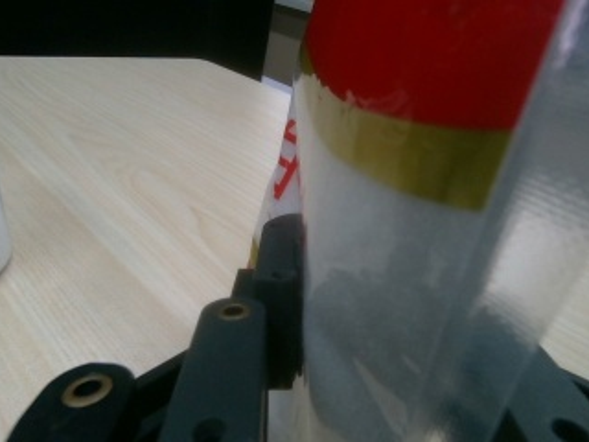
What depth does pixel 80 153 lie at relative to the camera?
33.4 centimetres

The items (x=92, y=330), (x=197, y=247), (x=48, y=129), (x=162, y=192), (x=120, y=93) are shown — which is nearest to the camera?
(x=92, y=330)

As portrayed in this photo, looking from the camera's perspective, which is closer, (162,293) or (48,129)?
(162,293)

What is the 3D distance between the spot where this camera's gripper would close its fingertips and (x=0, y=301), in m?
0.17

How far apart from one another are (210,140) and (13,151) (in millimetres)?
167

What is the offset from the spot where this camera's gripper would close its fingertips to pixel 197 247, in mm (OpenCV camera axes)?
(-69, 10, 138)

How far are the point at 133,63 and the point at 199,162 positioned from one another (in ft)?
1.16

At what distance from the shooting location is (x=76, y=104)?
1.394ft

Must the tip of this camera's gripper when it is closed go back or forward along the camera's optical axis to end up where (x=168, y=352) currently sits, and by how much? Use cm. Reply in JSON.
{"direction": "forward", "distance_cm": 6.8}

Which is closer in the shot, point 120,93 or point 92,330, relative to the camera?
point 92,330

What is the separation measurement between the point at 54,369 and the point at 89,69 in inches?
19.85

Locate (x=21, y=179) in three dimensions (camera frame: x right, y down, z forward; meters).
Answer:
(-0.194, -0.029, 0.283)

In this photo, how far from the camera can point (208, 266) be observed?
237 mm

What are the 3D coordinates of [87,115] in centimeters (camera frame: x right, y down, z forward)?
(-21.0, -10.8, 40.5)

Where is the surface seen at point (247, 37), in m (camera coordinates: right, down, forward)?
(-0.170, -0.665, 1.447)

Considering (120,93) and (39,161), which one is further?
(120,93)

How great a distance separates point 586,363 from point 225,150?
1.064 feet

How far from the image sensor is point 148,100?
478 mm

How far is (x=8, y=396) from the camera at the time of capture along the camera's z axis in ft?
0.49

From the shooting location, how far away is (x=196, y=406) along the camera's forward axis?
0.175ft

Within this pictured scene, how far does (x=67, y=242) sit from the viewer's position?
9.17 inches

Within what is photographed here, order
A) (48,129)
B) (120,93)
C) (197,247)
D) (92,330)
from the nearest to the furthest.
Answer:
(92,330), (197,247), (48,129), (120,93)

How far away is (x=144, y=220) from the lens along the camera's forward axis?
10.50 inches

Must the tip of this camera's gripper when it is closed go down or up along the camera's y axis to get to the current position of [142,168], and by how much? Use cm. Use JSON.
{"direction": "up", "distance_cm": 5.0}

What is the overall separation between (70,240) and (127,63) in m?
0.46

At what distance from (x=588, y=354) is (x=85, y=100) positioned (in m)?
0.50

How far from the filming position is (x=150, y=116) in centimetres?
43.2
